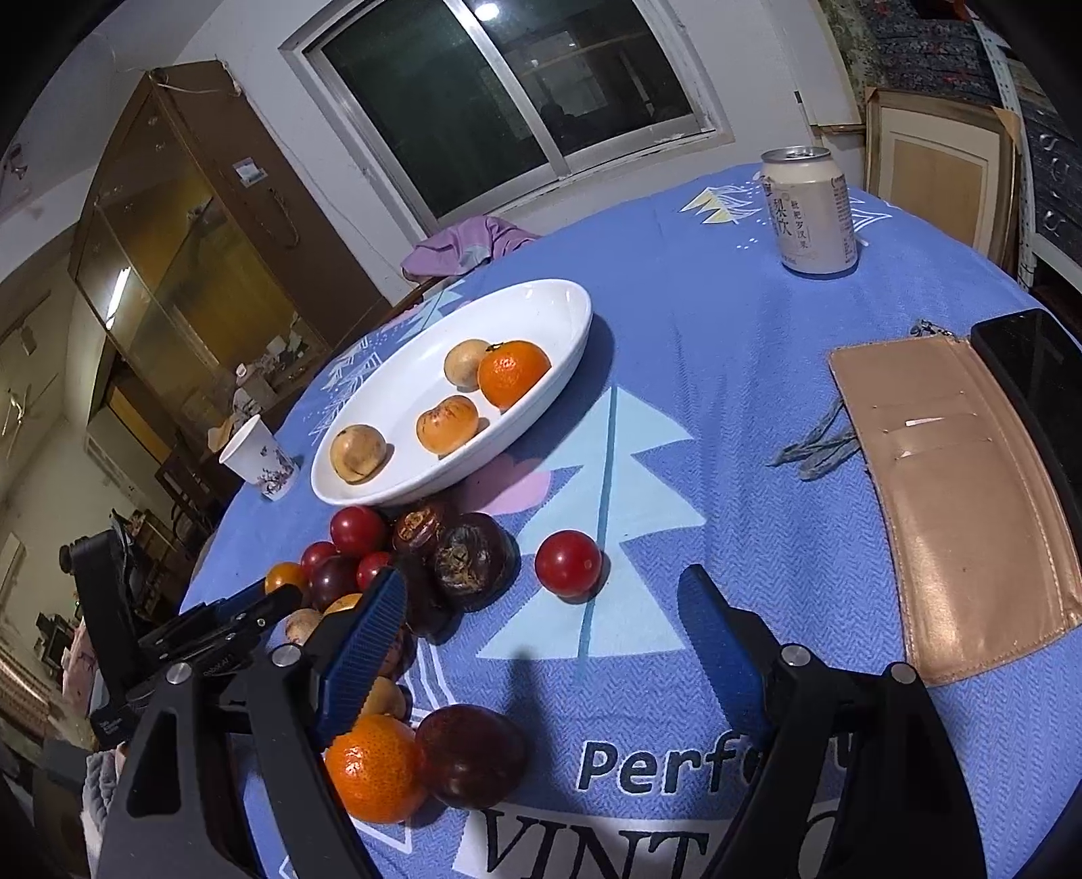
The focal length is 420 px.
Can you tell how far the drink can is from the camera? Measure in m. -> 0.184 m
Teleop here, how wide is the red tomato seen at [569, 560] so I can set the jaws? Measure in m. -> 0.026 m
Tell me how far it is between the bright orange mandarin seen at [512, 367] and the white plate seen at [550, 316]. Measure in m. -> 0.117 m
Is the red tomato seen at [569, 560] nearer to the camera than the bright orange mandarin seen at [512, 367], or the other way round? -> the red tomato
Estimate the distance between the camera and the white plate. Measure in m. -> 0.331 m
